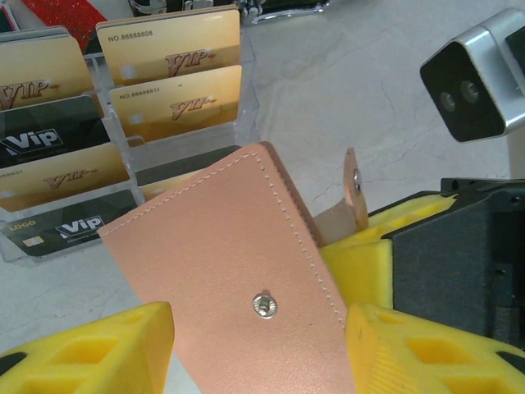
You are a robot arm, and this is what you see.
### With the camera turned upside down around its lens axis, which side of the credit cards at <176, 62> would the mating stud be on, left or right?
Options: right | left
left

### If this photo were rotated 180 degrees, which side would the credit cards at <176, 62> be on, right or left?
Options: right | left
right

